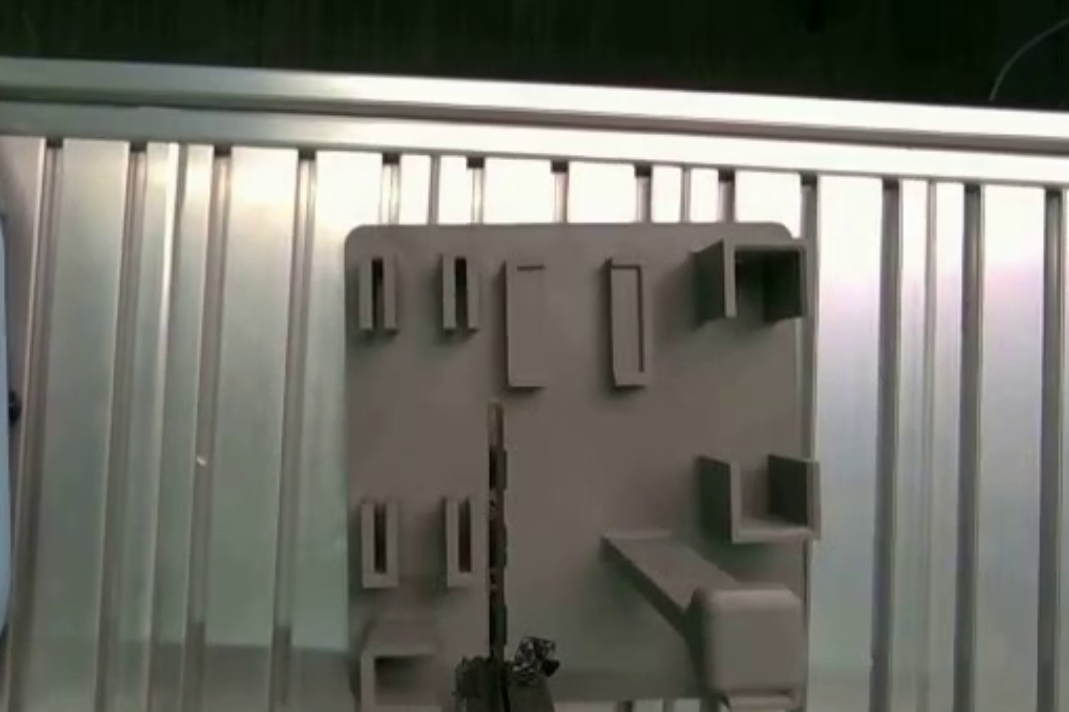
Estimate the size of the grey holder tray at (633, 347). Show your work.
True size ~ 21.4 cm
Opposite edges: (579, 228), (587, 698)
Size in pixels = sqrt((587 - 579)**2 + (698 - 228)**2) = 470 px
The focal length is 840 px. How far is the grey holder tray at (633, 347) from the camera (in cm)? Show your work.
Depth = focal length * true size / size in pixels = 840 * 21.4 / 470 = 38.2 cm
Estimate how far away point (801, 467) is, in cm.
34.8
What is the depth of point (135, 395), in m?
0.382
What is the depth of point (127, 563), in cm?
37.9
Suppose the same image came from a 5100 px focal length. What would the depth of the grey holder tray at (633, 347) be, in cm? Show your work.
Depth = focal length * true size / size in pixels = 5100 * 21.4 / 470 = 232.2 cm
